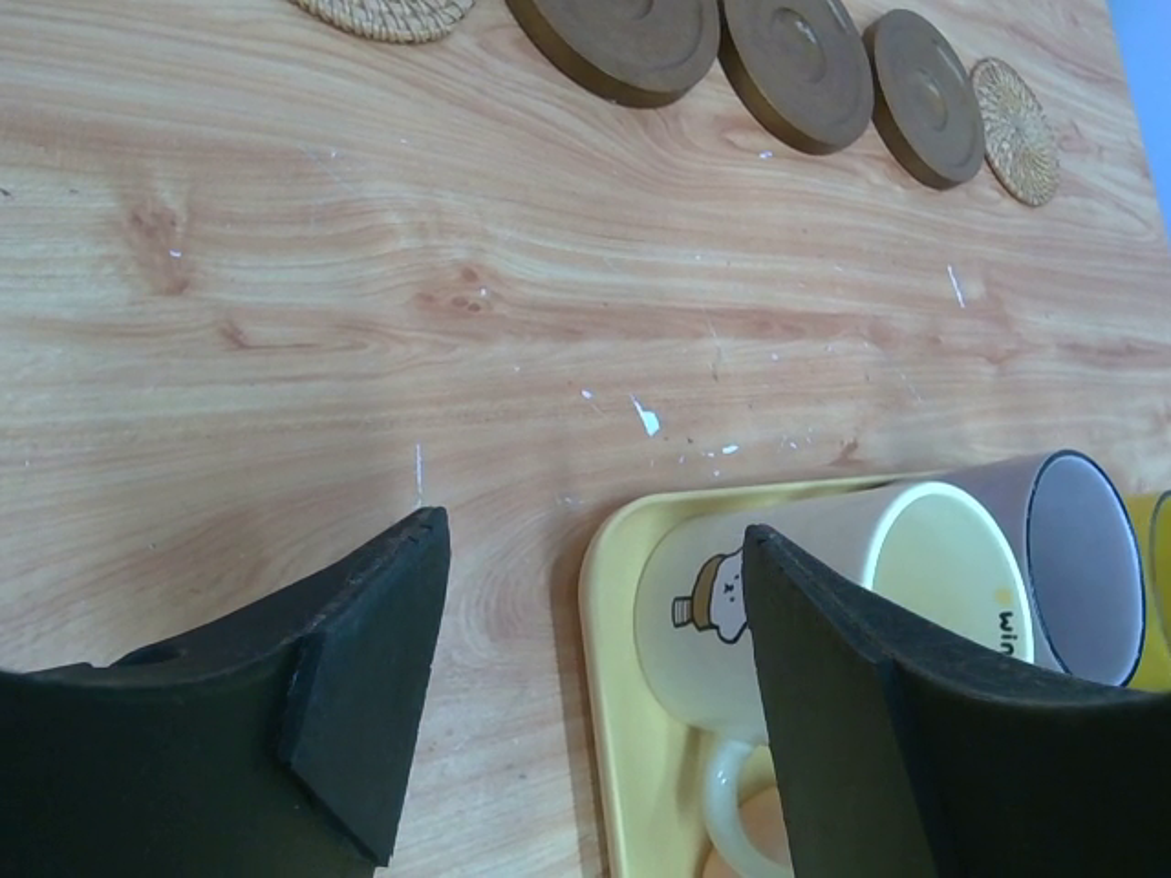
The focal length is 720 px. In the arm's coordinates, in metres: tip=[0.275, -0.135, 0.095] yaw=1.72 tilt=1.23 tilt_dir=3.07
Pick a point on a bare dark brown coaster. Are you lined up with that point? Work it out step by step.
Bare dark brown coaster: at (635, 53)
Spot straight below the gripper: (448, 570)
Error right in the picture ~ 0.054 m
Error up in the picture ~ 0.214 m
Picture right, in the arm's axes = (cos(yaw), sin(yaw)) = (cos(1.72), sin(1.72)) = (-0.149, 0.989)
Picture up, in the arm's axes = (-sin(yaw), cos(yaw)) = (-0.989, -0.149)
Move = error right * picture right + error up * picture up = 0.054 * (-0.149, 0.989) + 0.214 * (-0.989, -0.149) = (-0.220, 0.022) m
Target = tip + move = (0.275, -0.135) + (-0.220, 0.022) = (0.055, -0.113) m
Distance to move = sqrt((-0.220)**2 + 0.022**2) = 0.221 m
Lined up (within 0.02 m)? 0.221 >= 0.02, so no
